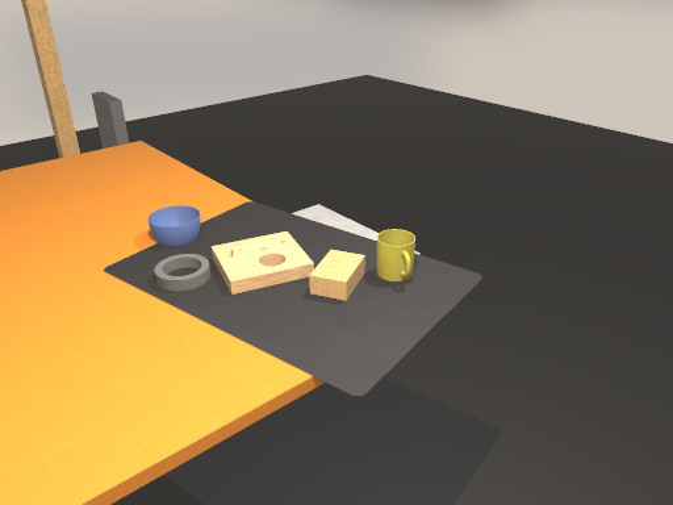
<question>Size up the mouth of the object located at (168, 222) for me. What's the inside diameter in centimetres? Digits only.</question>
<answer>11.0</answer>
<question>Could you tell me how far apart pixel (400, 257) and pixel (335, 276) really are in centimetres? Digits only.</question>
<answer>13.3</answer>
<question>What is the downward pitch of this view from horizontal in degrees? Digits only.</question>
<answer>28</answer>
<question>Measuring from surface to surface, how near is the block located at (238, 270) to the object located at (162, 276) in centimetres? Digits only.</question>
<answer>1.8</answer>
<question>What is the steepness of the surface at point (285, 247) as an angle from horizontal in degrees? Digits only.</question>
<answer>1</answer>
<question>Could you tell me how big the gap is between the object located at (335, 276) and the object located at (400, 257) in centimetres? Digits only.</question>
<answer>2.3</answer>
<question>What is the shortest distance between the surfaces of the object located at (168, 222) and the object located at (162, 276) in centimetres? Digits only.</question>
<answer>7.9</answer>
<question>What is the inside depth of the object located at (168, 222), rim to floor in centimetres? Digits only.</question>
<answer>4.9</answer>
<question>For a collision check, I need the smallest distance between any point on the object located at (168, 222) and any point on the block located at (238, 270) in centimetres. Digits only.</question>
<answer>8.6</answer>
